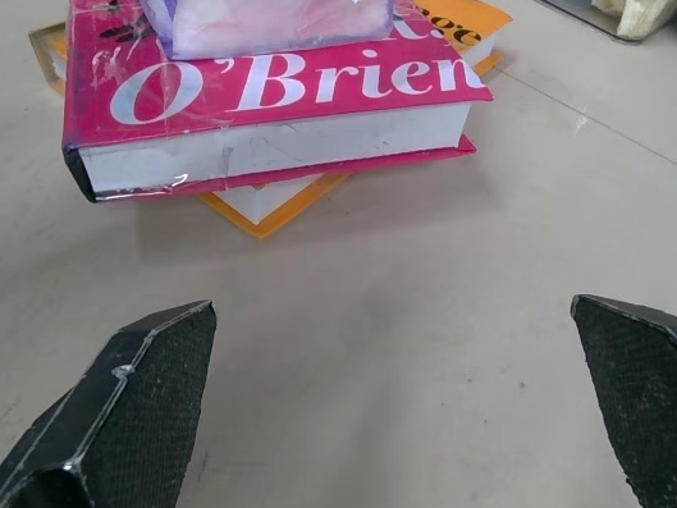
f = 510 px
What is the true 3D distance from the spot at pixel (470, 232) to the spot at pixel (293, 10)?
Roughly 12.4 centimetres.
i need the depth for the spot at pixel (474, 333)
It's 19.8 centimetres away.
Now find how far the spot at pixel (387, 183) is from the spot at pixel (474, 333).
Looks like 9.0 centimetres.
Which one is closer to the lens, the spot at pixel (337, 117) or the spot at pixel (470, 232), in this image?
Looks like the spot at pixel (337, 117).
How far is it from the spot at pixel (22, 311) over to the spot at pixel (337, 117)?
approx 13.6 centimetres
